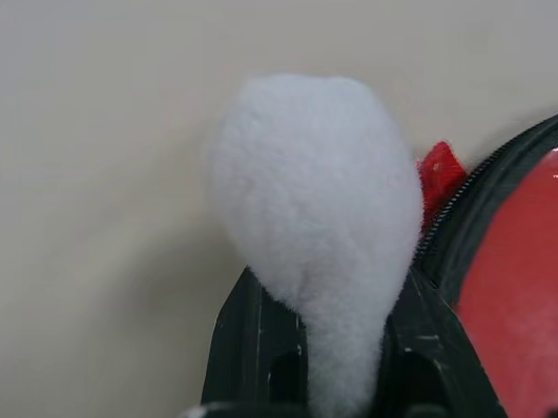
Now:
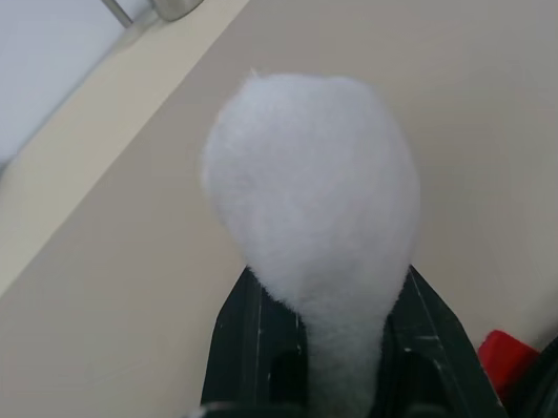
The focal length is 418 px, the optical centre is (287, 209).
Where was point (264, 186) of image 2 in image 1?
moved
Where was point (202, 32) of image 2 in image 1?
out of view
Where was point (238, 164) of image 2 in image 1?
moved
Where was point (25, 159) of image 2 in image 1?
out of view
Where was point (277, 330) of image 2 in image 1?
on the gripper
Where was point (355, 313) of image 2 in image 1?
moved
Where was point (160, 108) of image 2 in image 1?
out of view
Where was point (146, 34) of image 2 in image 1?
out of view
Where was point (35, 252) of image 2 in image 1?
out of view
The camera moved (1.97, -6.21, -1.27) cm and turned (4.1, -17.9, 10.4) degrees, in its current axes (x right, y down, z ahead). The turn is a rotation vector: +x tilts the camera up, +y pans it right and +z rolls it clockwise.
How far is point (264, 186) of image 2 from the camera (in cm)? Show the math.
Match in image 1: it moved, so can't triangulate
Depth: about 6.2 cm
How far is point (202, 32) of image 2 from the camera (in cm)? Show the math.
Match in image 1: out of view, so can't triangulate
Depth: about 38.9 cm
